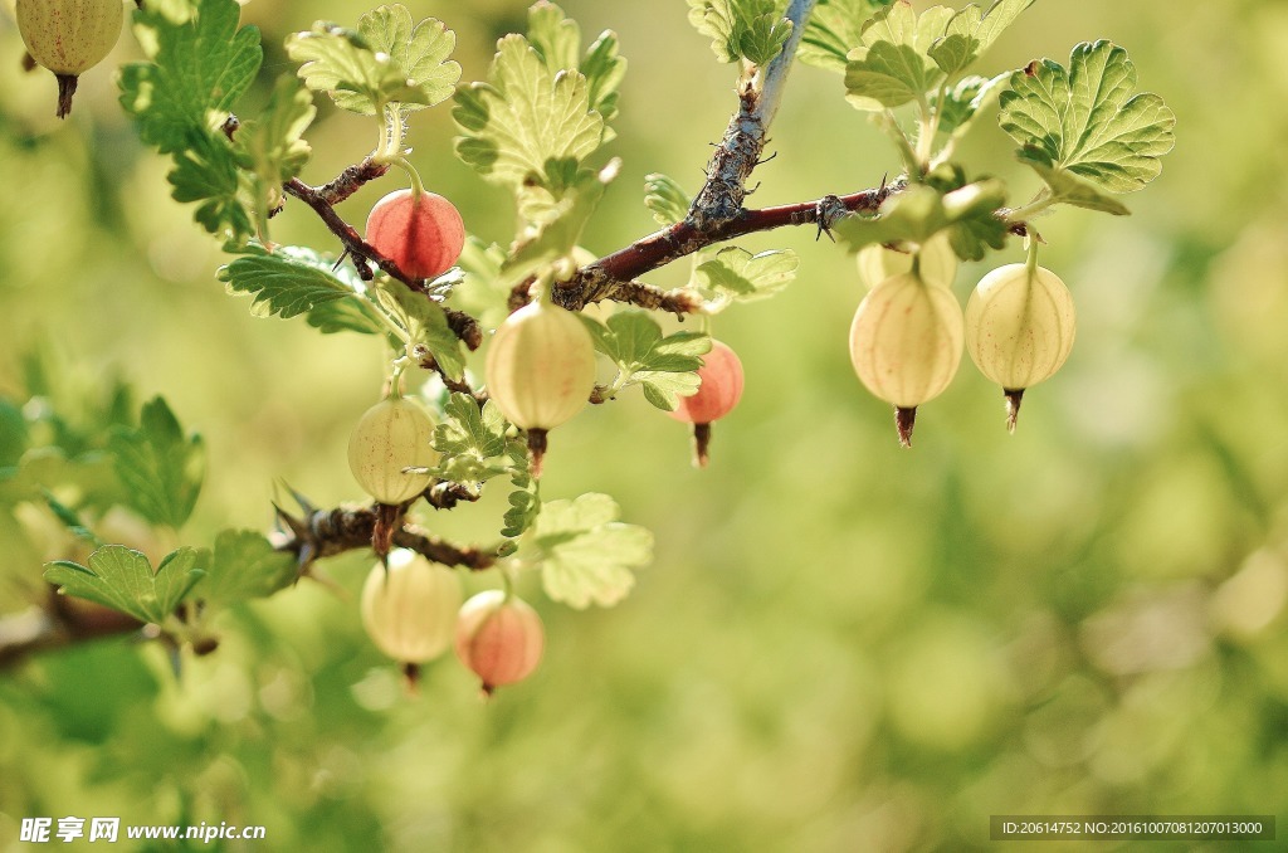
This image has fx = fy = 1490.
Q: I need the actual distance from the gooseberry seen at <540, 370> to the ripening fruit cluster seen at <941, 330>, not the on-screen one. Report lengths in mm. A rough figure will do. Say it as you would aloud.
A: Fifty-seven millimetres.
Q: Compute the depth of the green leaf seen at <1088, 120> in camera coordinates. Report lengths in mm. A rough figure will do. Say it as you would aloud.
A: Two hundred twelve millimetres.
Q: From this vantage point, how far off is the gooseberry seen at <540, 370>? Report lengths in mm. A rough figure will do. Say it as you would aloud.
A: One hundred ninety-eight millimetres.
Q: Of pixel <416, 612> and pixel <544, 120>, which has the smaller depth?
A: Pixel <544, 120>.
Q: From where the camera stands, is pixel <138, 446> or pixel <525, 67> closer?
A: Pixel <525, 67>.
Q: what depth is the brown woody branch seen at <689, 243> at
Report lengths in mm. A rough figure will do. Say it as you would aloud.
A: Two hundred sixteen millimetres.
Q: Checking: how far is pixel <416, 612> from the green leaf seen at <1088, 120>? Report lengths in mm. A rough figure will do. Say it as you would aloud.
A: One hundred forty-three millimetres.
